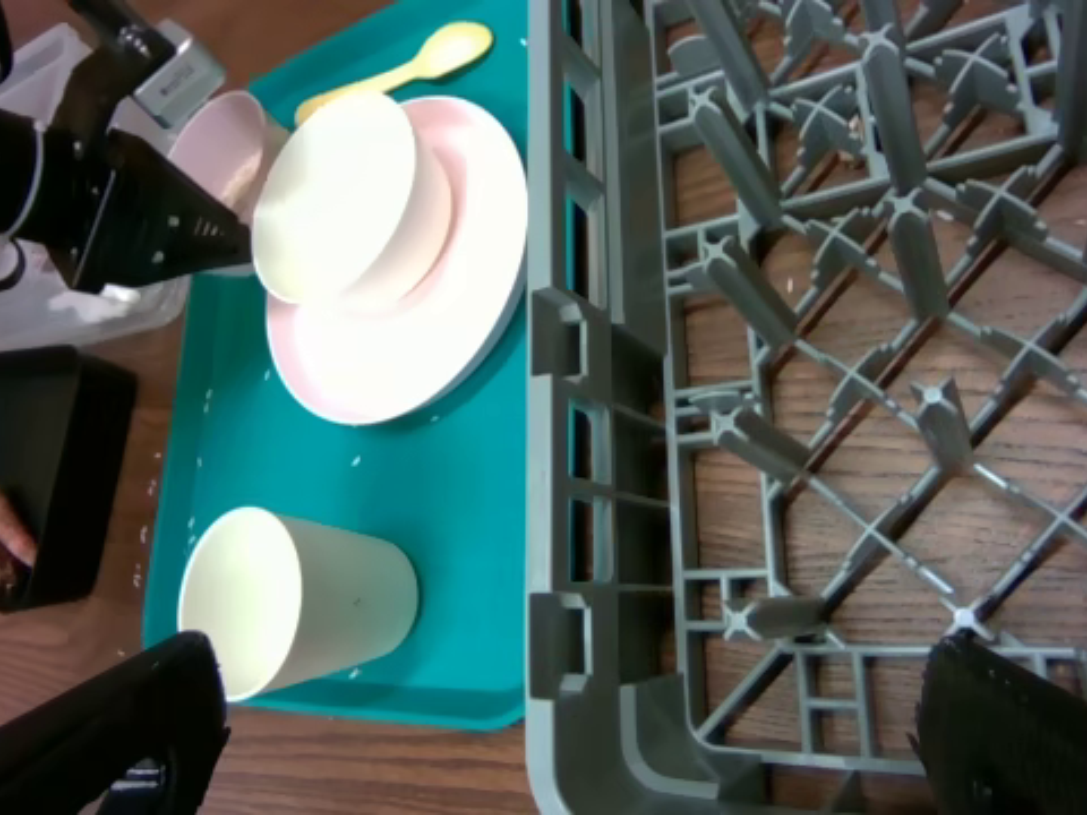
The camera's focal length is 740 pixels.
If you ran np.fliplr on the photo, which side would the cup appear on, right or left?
right
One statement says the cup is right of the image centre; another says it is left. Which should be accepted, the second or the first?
the second
